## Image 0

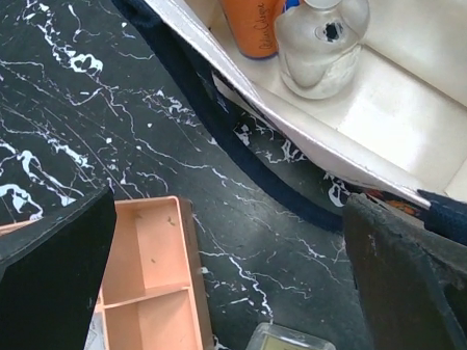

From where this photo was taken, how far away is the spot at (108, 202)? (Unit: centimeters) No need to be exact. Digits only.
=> 15
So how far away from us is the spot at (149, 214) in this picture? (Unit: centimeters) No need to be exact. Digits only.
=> 42
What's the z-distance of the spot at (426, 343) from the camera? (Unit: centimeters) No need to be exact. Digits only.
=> 9
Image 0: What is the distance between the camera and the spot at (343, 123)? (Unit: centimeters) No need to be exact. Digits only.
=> 40
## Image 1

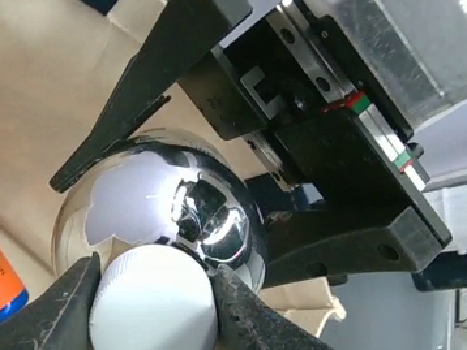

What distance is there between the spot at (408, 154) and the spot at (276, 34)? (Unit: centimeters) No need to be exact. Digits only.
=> 6
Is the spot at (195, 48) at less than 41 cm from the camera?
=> Yep
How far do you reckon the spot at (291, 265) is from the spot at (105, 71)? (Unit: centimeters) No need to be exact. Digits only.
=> 16
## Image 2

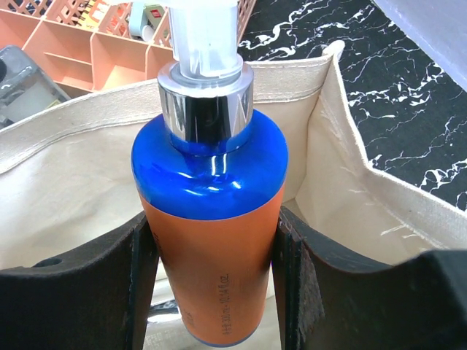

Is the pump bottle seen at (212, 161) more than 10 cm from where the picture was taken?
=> Nope
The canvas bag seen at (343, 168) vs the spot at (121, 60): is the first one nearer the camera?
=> Yep
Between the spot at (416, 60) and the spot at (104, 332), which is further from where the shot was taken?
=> spot at (416, 60)
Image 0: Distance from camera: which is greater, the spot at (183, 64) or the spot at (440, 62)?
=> spot at (440, 62)
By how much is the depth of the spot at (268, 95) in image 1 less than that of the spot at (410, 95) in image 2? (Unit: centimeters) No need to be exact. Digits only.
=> 21
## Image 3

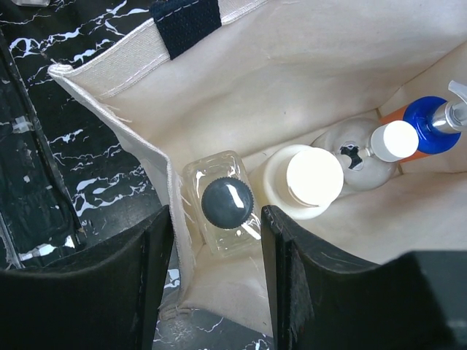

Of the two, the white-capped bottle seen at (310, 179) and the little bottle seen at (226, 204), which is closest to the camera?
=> little bottle
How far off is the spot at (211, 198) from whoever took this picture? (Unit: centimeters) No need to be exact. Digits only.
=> 19
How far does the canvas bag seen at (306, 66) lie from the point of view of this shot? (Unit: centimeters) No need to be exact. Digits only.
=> 26
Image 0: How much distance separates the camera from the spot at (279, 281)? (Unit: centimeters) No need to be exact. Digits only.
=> 40
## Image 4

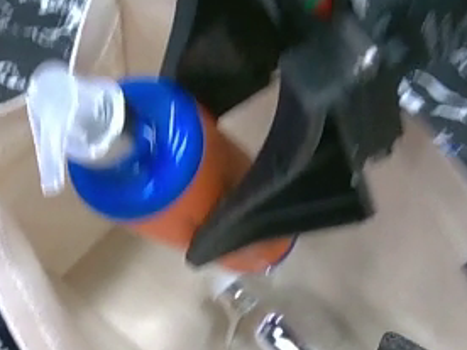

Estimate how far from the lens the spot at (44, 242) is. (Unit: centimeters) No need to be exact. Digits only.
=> 44
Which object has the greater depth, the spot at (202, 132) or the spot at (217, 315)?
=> spot at (217, 315)
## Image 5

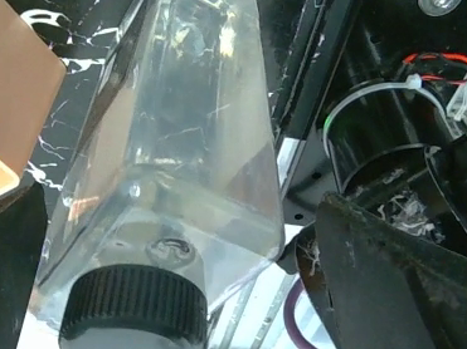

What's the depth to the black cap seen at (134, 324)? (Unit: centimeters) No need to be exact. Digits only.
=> 11
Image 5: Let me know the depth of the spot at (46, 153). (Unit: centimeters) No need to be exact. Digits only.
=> 31
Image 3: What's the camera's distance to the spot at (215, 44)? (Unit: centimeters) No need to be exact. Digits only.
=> 18
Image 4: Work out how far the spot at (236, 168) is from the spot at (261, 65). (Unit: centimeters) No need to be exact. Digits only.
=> 5
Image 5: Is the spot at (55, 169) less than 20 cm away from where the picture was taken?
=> Nope
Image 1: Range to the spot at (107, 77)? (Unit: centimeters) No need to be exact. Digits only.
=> 30
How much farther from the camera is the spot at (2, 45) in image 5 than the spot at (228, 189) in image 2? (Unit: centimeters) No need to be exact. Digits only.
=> 14
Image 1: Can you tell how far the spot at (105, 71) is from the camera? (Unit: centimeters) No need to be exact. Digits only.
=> 29
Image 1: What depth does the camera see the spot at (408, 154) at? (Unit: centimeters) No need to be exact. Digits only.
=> 18
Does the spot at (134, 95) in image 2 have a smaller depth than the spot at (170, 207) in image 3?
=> Nope
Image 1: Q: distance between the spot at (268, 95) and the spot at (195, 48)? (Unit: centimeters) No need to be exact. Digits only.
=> 5
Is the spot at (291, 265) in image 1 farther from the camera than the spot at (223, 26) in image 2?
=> Yep
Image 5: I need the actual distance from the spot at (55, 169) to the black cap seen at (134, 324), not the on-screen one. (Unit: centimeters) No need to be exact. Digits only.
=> 24
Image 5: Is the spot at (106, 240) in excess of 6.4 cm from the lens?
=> Yep
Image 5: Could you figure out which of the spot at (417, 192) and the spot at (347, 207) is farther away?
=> spot at (417, 192)
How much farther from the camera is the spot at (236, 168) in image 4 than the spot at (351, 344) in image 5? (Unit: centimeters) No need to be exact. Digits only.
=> 15
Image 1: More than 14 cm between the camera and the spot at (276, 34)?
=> Yep
